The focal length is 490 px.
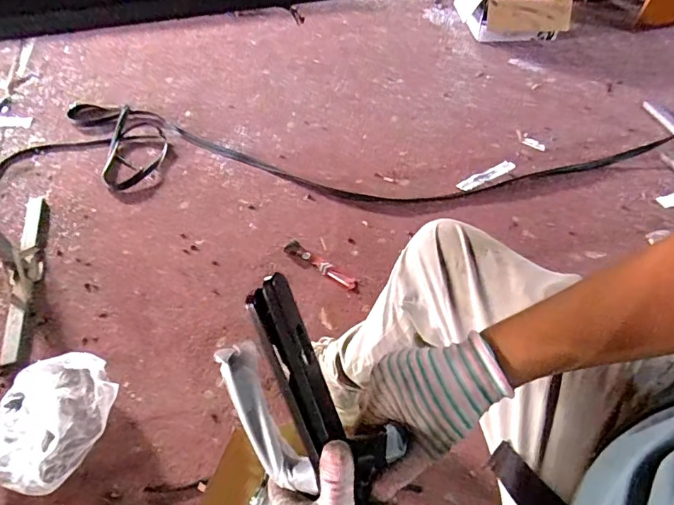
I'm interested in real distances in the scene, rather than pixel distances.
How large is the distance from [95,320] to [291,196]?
67.4 cm

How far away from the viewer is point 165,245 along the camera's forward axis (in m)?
1.465

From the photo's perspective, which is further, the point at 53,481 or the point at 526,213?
the point at 526,213

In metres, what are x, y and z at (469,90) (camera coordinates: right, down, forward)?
(0.565, -0.688, 2.068)

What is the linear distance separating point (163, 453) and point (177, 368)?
0.211 meters

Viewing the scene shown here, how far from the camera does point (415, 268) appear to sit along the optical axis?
2.303 feet

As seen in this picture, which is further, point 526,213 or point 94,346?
point 526,213

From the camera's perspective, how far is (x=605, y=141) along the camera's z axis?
1.817 meters

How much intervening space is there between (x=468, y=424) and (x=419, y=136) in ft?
5.202

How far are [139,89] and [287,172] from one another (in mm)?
924

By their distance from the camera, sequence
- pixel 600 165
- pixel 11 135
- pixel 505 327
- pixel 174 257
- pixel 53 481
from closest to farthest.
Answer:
pixel 505 327 → pixel 53 481 → pixel 174 257 → pixel 600 165 → pixel 11 135

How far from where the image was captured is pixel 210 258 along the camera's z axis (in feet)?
4.694

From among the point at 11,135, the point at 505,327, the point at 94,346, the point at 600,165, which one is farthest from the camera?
the point at 11,135

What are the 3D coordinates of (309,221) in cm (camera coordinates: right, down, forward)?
(-8.5, -9.6, 152.2)

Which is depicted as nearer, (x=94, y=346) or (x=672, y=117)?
(x=94, y=346)

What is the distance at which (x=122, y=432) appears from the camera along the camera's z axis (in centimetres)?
108.0

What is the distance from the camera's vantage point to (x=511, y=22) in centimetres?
231.9

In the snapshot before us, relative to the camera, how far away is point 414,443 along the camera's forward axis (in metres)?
0.378

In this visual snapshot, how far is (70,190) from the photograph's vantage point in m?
1.646

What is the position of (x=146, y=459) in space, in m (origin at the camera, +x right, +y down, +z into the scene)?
(-0.406, 0.442, 1.046)

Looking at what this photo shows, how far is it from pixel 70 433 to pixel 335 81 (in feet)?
5.542

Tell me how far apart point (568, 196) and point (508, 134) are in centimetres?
36.9

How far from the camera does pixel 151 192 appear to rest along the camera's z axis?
163.7cm
